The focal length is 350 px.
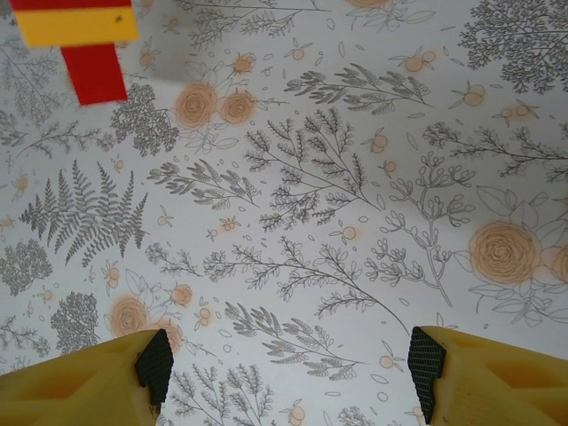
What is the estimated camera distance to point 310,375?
0.802 ft

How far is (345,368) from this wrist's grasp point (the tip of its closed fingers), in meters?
0.166

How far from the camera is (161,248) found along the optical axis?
0.295 meters

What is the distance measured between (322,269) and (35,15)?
0.778ft

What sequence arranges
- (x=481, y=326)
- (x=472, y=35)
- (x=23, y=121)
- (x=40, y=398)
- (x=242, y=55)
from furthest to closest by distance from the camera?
(x=23, y=121) → (x=242, y=55) → (x=472, y=35) → (x=481, y=326) → (x=40, y=398)

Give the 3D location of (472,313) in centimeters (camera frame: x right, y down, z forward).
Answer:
(11.8, 6.4, 21.8)

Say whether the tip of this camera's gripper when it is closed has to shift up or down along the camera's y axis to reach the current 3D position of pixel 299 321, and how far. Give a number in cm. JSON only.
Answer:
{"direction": "down", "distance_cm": 4.3}

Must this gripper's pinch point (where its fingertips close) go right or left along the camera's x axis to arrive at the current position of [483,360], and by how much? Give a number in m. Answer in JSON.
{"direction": "right", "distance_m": 0.040}

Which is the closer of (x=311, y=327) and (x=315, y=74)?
(x=311, y=327)

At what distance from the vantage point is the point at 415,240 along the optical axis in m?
0.233

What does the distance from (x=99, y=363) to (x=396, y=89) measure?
24.5 cm

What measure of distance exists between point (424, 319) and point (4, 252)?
1.321 feet

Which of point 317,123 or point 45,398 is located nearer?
point 45,398

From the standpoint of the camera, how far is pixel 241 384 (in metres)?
0.259

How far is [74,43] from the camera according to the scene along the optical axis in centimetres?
21.2

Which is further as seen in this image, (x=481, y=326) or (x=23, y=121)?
(x=23, y=121)

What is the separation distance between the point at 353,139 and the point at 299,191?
0.055 meters

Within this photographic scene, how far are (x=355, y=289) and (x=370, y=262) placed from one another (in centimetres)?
2.2

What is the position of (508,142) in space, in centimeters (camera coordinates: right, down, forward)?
(14.4, -4.6, 22.3)

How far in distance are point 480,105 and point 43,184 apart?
1.300ft

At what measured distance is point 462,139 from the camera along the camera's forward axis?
232mm

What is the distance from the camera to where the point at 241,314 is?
0.266 meters

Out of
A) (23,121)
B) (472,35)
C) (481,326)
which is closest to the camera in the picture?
(481,326)

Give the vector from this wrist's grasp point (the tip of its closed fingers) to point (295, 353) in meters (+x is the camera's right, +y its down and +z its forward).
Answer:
(0.006, 0.066, 0.156)

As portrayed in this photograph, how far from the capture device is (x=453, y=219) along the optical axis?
0.228 metres

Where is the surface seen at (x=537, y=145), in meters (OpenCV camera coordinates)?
(0.159, -0.043, 0.218)

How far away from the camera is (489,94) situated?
0.230 m
